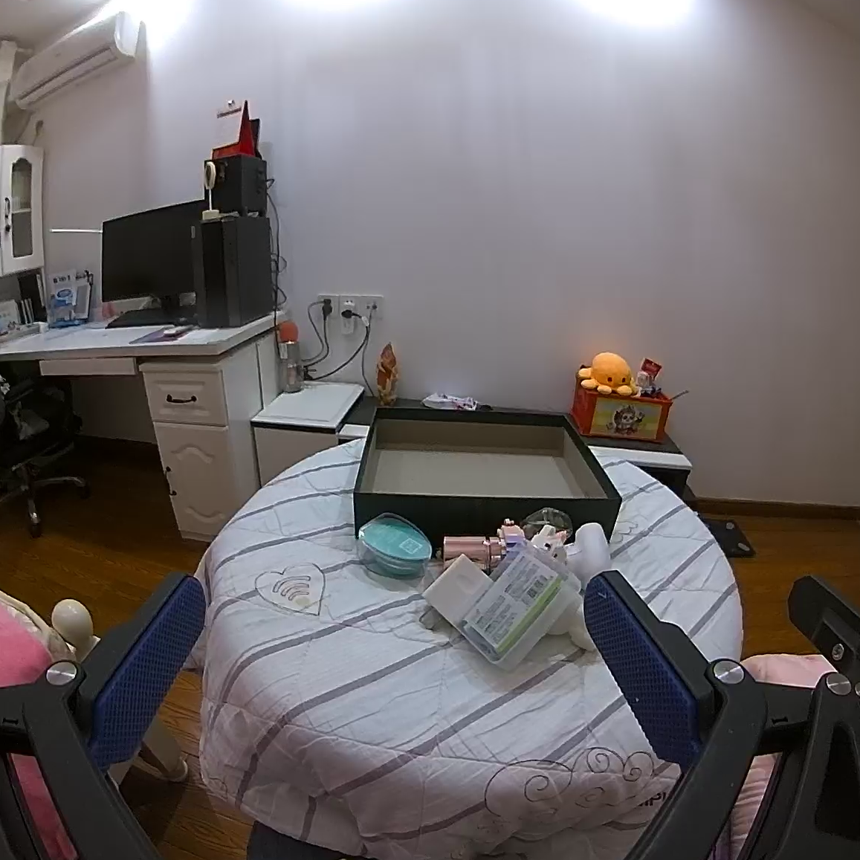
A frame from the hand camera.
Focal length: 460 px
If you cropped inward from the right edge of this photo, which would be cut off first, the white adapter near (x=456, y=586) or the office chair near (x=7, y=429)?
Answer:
The white adapter.
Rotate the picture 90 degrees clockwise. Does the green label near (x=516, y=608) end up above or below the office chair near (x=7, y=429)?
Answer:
Below.
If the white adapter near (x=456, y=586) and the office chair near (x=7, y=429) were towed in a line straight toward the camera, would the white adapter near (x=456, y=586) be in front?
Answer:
Yes.
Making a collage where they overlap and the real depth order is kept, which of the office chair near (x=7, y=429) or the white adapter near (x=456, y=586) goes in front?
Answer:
The white adapter.
